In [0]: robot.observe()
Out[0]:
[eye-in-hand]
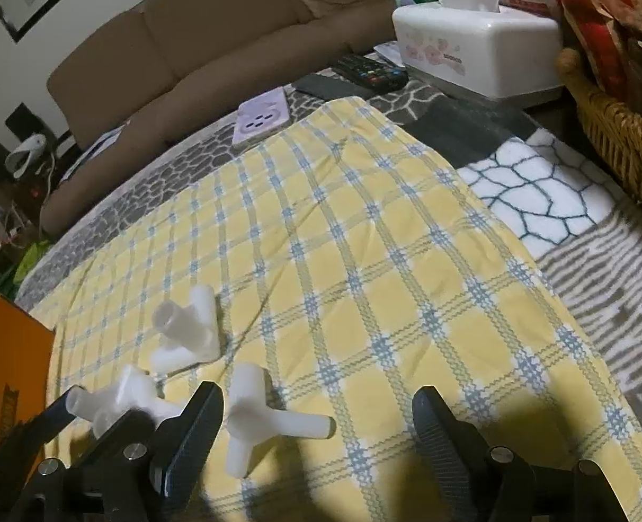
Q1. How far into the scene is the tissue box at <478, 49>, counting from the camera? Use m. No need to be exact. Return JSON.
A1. {"answer_m": 0.20}

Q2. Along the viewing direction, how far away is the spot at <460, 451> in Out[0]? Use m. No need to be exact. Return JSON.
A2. {"answer_m": 0.07}

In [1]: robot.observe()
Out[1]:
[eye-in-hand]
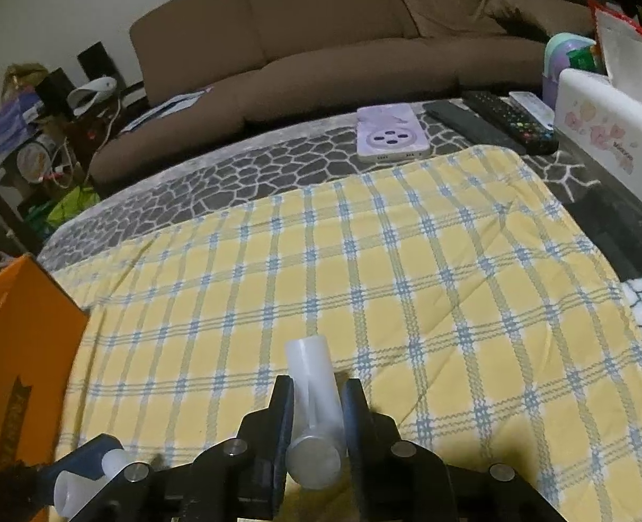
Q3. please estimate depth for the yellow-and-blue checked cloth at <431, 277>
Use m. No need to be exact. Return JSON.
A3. {"answer_m": 0.19}

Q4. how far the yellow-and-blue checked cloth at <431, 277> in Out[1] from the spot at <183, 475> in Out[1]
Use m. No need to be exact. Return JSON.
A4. {"answer_m": 0.17}

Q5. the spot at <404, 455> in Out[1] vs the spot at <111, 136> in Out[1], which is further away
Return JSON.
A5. {"answer": "spot at <111, 136> in Out[1]"}

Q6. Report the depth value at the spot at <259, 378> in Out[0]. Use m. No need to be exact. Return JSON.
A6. {"answer_m": 0.16}

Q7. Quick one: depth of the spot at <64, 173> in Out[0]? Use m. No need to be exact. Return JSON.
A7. {"answer_m": 1.04}

